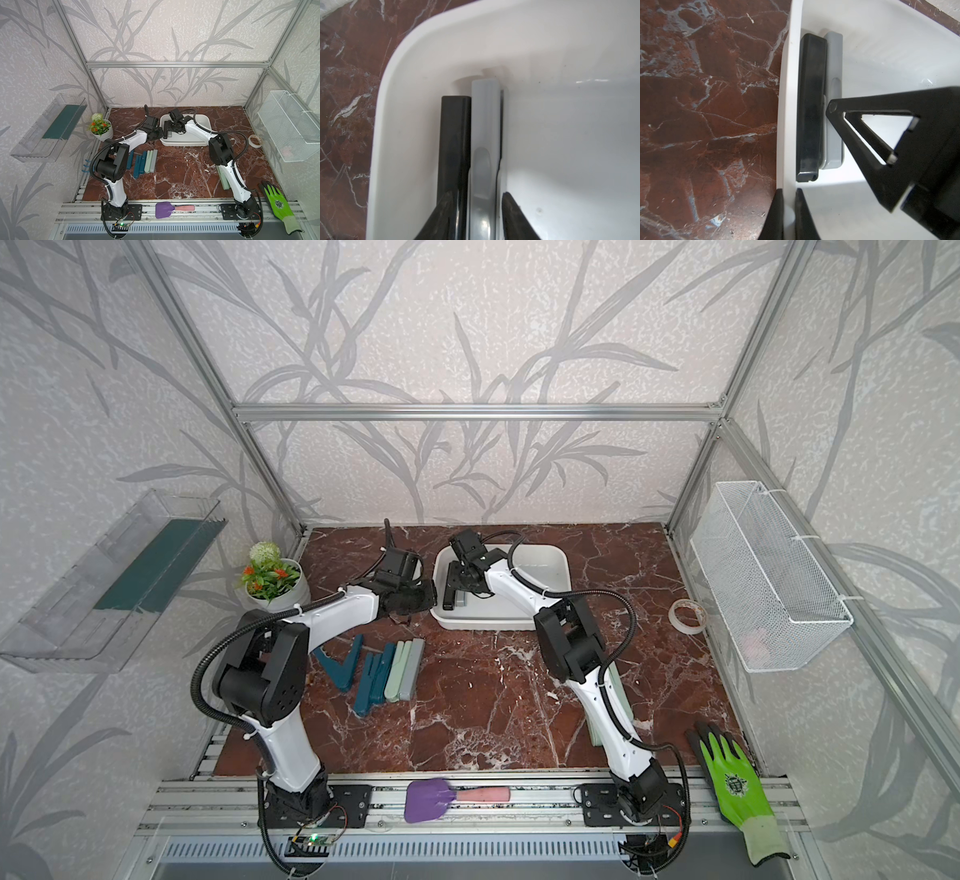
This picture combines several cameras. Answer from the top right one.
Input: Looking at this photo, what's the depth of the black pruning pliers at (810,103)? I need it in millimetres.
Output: 137 millimetres.
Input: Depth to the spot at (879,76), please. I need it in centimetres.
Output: 22.8 centimetres.
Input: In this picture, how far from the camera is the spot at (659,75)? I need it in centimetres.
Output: 11.2 centimetres.
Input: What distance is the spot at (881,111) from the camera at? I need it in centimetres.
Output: 9.6 centimetres.
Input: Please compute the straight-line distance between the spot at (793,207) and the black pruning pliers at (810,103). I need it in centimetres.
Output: 8.5 centimetres.
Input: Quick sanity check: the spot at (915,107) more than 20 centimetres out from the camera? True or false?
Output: False.
